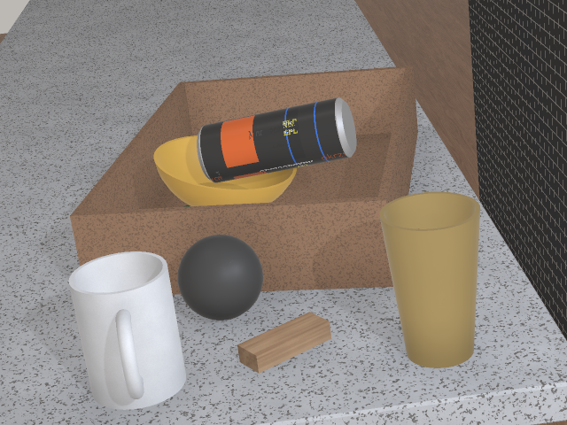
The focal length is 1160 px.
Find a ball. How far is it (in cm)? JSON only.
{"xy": [220, 277], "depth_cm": 86.8}
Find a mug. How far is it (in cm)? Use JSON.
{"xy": [128, 329], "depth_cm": 74.9}
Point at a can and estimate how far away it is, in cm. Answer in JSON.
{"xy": [276, 140], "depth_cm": 99.6}
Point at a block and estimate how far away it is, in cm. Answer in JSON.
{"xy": [283, 342], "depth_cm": 83.2}
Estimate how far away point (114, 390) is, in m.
0.795
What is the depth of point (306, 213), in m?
0.913
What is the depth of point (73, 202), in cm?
119.2
